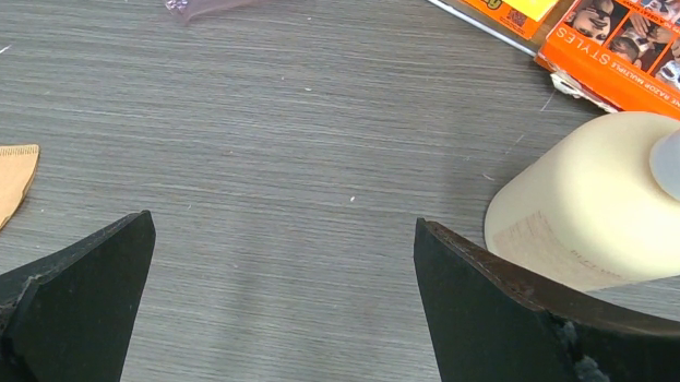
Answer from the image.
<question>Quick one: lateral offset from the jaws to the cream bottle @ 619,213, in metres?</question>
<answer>0.143 metres to the right, roughly.</answer>
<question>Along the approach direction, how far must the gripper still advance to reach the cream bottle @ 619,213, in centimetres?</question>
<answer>3.3 centimetres or so.</answer>
